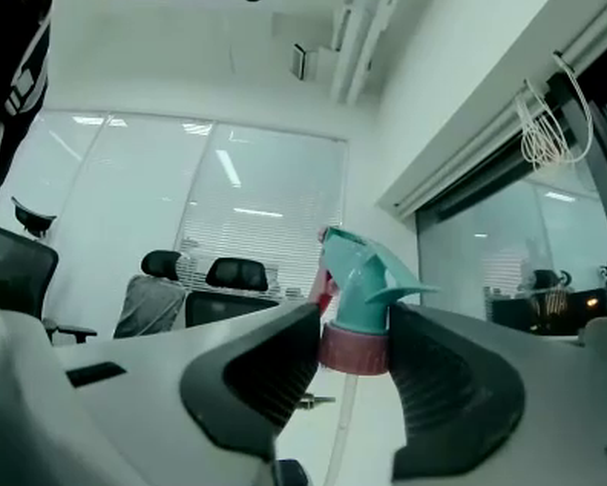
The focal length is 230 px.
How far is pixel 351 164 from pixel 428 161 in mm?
789

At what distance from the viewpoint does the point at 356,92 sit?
1699 mm

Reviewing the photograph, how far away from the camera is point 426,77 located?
35.48 inches

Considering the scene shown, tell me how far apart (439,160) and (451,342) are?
120.8 cm

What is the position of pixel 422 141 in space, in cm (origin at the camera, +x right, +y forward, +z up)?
(57.0, 95.2, 48.2)

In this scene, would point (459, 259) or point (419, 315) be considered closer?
point (419, 315)

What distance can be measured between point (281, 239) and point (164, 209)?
88.6 centimetres

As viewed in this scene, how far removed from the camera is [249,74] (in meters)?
1.887

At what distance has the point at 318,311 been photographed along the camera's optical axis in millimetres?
105

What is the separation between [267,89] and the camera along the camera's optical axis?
185.9 cm

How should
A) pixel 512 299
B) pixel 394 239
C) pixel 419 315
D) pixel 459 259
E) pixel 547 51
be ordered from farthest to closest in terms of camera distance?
pixel 394 239 → pixel 459 259 → pixel 512 299 → pixel 547 51 → pixel 419 315

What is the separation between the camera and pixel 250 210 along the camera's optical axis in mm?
1662

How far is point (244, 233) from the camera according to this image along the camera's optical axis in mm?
1630

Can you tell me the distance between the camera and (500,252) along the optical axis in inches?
40.50

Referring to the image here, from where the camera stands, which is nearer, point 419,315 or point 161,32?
point 419,315

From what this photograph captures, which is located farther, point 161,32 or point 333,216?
point 161,32

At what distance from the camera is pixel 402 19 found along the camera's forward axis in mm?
1174

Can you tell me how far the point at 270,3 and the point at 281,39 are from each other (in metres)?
0.484

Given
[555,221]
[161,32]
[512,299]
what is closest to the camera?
[555,221]

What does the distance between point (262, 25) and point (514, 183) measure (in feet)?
8.577

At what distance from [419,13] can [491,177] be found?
1259 mm

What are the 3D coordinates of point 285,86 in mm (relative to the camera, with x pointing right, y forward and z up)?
(-221, 1872, 1427)

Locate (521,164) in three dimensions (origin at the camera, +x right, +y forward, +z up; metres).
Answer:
(1.097, 0.805, 0.352)
